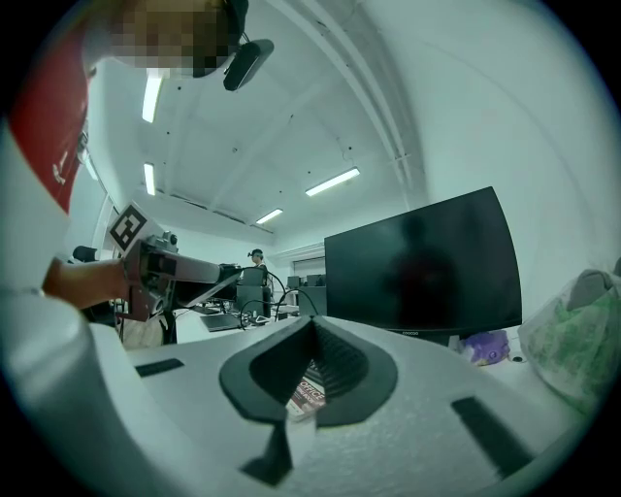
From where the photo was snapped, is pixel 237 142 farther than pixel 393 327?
Yes

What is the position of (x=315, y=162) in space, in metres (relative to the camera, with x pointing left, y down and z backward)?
(-0.078, -1.790, -2.940)

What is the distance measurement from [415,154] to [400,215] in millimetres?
2820

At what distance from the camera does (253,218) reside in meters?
5.281

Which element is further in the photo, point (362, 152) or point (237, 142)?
point (362, 152)

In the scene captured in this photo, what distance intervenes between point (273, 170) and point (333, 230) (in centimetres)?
228.6

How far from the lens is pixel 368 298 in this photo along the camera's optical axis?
0.457 metres

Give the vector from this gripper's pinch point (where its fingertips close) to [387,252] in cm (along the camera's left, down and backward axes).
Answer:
(-25.0, -2.7, -33.5)

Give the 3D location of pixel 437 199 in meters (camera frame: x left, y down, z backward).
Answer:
(-1.933, -0.702, -1.809)

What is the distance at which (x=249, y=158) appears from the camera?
258.3cm

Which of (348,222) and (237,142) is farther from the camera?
(348,222)

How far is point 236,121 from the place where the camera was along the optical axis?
6.243 ft

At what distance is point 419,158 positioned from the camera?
7.078 ft

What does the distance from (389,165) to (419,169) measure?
2.255ft

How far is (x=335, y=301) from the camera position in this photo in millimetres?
543

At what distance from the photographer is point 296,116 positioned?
1932 millimetres

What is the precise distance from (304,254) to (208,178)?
12.148 feet

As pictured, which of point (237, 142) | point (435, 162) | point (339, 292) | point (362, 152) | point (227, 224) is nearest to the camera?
point (339, 292)

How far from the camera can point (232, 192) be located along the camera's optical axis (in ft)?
12.310

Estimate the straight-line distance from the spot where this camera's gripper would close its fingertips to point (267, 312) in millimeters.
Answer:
1068

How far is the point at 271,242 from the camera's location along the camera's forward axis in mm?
6075

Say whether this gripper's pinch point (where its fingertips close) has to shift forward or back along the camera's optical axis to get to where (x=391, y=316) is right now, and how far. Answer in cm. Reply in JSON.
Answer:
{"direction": "forward", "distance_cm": 28.5}

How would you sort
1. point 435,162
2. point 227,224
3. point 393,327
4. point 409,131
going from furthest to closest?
point 227,224 > point 409,131 > point 435,162 > point 393,327

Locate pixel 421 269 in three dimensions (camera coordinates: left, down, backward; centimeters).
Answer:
(-31.3, 7.0, -35.9)

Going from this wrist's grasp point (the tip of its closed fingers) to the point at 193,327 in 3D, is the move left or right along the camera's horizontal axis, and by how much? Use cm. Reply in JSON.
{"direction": "left", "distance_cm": 72.1}

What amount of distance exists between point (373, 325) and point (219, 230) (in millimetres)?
5355

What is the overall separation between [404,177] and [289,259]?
4.608 meters
